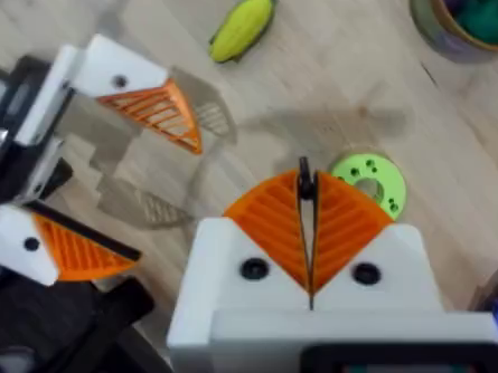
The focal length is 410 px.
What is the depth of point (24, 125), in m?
0.26
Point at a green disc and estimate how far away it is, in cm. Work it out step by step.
Pixel: (372, 181)
Opposite edges: (345, 155), (406, 199)
Size in pixels = sqrt((406 - 345)^2 + (199 - 155)^2) = 75 px
Real size: about 8.5 cm
Depth = focal length * real size / size in pixels = 410 * 8.5 / 75 = 46.5 cm
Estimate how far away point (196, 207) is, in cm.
46.6
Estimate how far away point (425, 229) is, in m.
0.49
